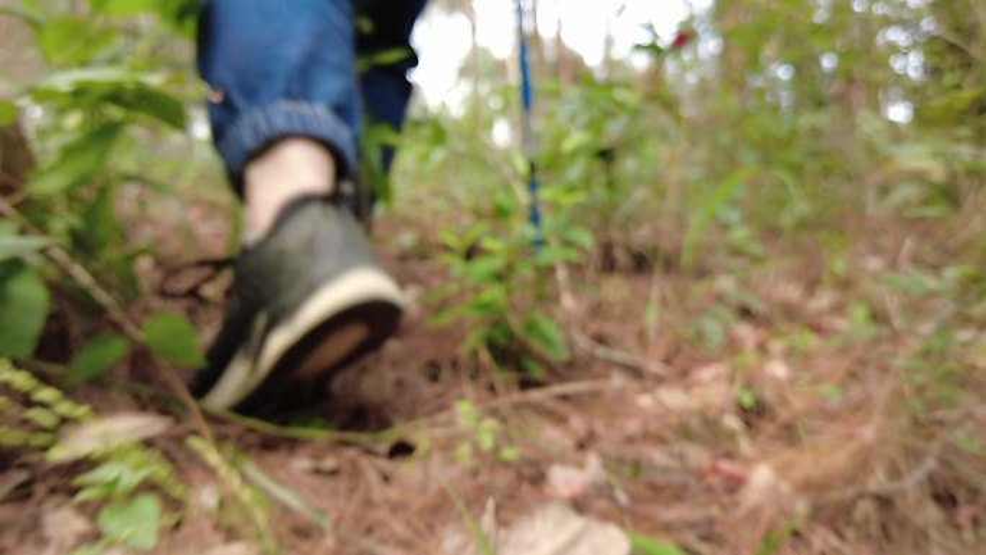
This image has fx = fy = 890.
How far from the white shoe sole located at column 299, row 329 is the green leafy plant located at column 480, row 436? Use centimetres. 19.1
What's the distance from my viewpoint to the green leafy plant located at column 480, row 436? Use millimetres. 813
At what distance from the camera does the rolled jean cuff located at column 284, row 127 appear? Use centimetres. 82.7
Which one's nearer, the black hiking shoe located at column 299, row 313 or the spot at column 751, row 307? black hiking shoe located at column 299, row 313
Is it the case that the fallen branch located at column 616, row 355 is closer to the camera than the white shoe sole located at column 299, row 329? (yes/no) No
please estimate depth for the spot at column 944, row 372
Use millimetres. 775
